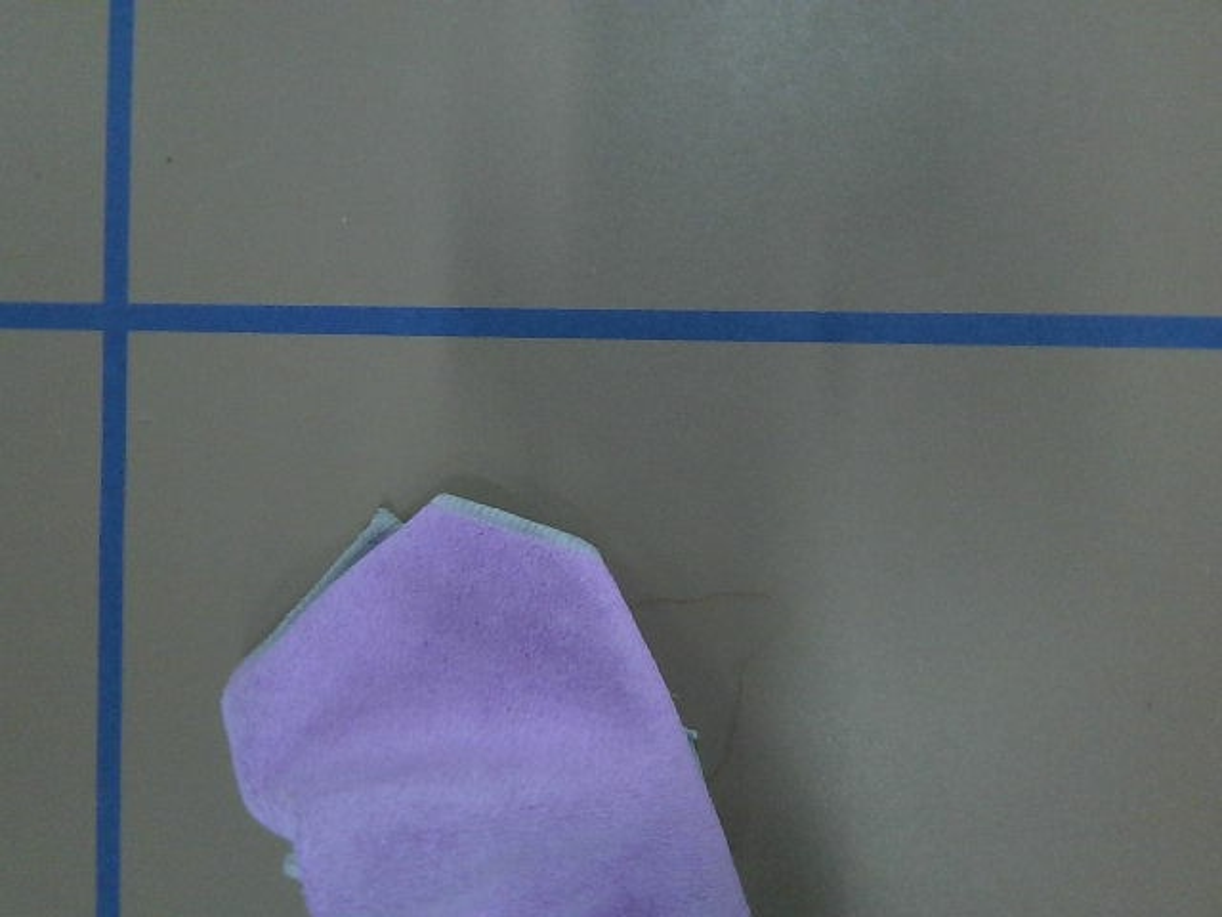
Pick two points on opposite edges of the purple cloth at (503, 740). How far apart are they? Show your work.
Real span: about 12.3 cm
Edge pixels: (272, 830), (662, 679)
Apparent span = sqrt((662 - 272)^2 + (830 - 679)^2) = 418 px
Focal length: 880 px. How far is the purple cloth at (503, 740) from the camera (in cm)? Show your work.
Depth = focal length * real span / apparent span = 880 * 12.3 / 418 = 25.9 cm
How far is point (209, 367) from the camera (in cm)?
32.4
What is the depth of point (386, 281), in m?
0.313
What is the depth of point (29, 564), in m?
0.337
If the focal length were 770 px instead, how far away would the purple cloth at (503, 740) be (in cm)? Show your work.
Depth = focal length * real span / apparent span = 770 * 12.3 / 418 = 22.7 cm
